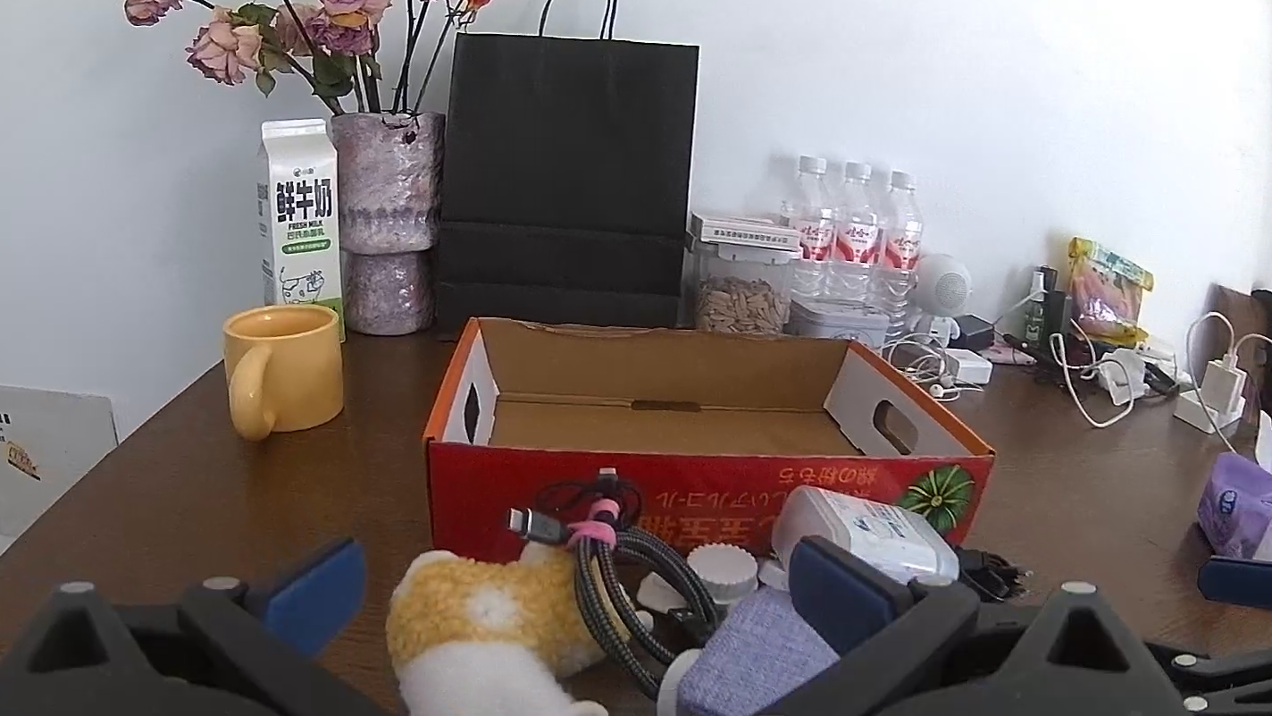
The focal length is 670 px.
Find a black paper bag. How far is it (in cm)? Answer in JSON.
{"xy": [570, 175], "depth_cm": 65.1}
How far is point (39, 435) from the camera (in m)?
0.854
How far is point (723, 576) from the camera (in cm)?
31.9
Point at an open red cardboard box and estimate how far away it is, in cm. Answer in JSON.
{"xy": [967, 448], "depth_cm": 36.3}
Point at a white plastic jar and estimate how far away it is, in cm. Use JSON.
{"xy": [869, 533], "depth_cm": 28.8}
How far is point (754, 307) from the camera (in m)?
0.688
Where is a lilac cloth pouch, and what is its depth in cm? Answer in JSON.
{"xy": [762, 662], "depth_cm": 23.1}
